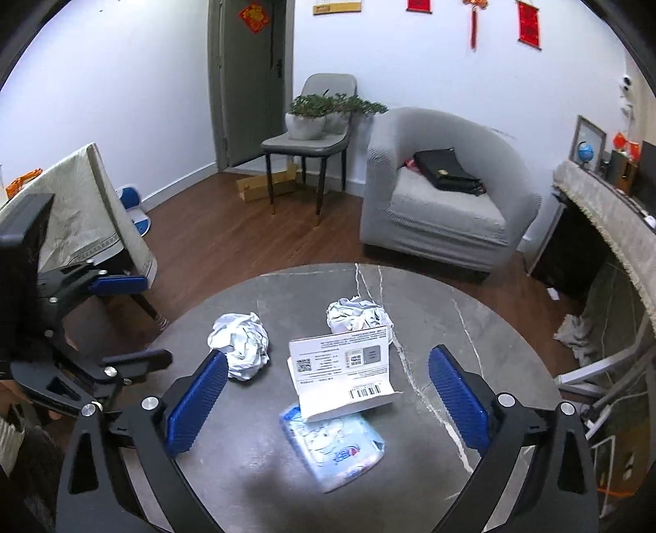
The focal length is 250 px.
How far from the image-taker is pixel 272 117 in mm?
2285

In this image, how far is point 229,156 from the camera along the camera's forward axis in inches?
81.69

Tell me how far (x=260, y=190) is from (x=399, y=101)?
1.042m

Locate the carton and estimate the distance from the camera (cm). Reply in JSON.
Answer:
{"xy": [344, 369], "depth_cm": 18.1}

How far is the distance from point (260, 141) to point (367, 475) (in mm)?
2785

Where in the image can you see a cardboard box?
(262, 184)

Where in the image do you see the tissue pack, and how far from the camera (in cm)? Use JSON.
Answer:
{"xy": [336, 447], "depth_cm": 14.8}

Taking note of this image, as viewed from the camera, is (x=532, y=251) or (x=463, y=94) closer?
(x=463, y=94)

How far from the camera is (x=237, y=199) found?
5.299 feet

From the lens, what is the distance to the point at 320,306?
0.272m

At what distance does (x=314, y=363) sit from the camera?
176 millimetres

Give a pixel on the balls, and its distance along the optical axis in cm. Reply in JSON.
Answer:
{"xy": [242, 344], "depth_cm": 19.3}

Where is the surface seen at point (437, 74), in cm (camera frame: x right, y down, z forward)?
(59.4, -108.7, 92.9)

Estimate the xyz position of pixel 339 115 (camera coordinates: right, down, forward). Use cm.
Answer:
(6.8, -91.6, 122.0)

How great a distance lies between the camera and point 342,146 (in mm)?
1210

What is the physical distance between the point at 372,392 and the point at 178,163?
2.212 m

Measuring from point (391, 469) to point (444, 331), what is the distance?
156mm

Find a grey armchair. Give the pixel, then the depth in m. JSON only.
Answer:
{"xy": [443, 204], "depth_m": 0.838}

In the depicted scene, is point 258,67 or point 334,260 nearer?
point 334,260

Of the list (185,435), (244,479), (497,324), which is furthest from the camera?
(497,324)

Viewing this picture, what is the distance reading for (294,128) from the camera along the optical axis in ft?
3.798

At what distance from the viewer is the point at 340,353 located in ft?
0.586
